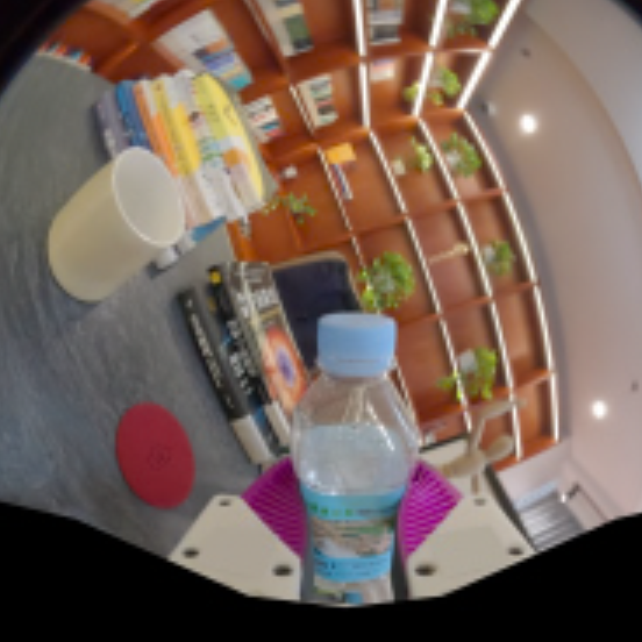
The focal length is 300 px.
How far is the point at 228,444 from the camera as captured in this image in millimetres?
308

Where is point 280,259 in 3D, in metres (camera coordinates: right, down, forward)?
(-0.320, -0.480, 2.355)

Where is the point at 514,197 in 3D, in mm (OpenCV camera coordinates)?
(1513, -1011, 1917)

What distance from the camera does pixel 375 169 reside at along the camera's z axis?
7.376 ft

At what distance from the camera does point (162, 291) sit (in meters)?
0.287

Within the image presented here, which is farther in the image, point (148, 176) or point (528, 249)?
point (528, 249)

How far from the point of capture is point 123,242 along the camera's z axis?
151 mm

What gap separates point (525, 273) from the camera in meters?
2.080

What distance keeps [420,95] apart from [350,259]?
1407mm

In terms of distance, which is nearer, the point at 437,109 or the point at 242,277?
the point at 242,277

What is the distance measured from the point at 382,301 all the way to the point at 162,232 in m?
2.093

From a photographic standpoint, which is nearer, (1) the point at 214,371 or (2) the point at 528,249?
(1) the point at 214,371

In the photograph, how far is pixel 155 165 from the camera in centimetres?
18.1

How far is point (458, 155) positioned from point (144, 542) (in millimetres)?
2627

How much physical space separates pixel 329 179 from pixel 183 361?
231.1 cm

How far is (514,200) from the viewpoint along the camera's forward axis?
1922 mm

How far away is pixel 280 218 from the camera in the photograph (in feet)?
7.553
